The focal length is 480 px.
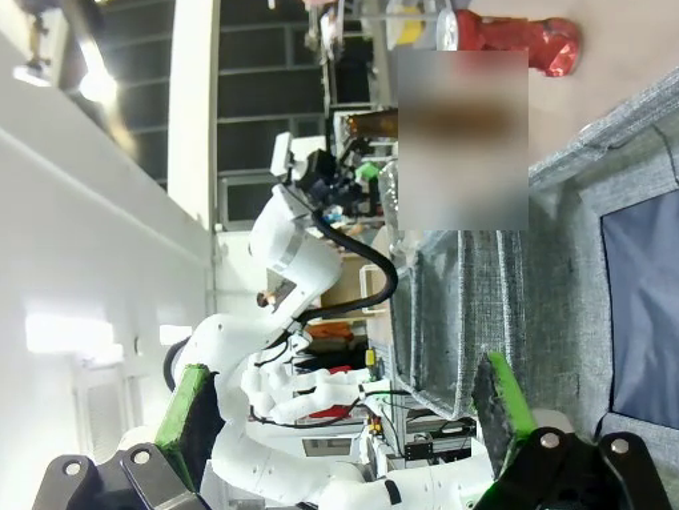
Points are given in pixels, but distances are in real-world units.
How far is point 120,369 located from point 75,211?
1.22 metres

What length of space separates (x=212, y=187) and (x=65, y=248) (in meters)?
3.14

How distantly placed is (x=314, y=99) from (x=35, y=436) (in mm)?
4882

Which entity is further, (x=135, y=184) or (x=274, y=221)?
(x=135, y=184)

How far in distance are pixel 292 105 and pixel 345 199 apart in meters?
5.34

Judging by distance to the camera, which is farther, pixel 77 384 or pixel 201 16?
pixel 201 16

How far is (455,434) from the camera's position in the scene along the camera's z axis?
2.40 m

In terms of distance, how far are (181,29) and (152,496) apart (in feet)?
20.24

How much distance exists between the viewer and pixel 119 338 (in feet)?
10.77

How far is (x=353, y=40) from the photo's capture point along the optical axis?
571.9 cm

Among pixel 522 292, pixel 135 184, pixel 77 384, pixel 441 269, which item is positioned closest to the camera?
pixel 522 292

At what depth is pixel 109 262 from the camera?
3.22 meters

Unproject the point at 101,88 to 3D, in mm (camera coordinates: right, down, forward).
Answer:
(-2420, -1704, 4358)

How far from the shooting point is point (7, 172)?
206.5 cm

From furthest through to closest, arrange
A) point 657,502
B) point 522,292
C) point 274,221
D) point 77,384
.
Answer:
point 77,384, point 274,221, point 522,292, point 657,502

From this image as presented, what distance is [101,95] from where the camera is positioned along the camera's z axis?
14.316 feet

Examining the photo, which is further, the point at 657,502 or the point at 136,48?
the point at 136,48

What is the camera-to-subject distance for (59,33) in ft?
12.75

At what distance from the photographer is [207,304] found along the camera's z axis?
5620mm

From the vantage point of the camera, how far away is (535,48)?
1.178ft

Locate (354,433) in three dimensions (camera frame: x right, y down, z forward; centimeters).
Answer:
(9.8, 110.8, 288.5)

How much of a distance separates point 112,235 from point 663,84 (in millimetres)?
3614

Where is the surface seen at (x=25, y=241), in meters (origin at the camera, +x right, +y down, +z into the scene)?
(-1.685, -0.073, 2.240)
